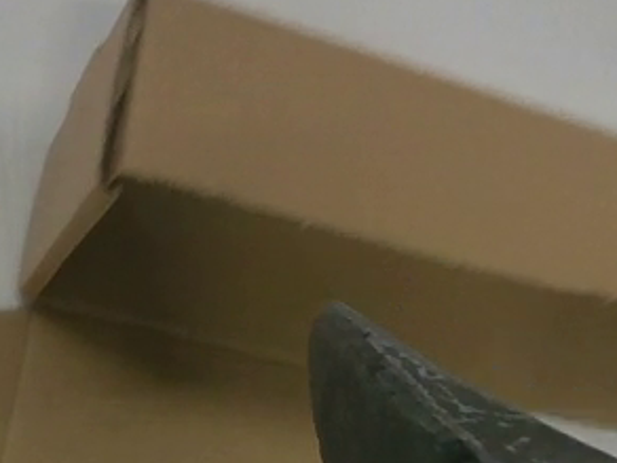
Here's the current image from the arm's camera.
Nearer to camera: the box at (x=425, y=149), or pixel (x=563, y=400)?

box at (x=425, y=149)

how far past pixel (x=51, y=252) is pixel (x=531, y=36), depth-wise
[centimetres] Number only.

15.3

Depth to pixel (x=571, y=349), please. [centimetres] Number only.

34.1

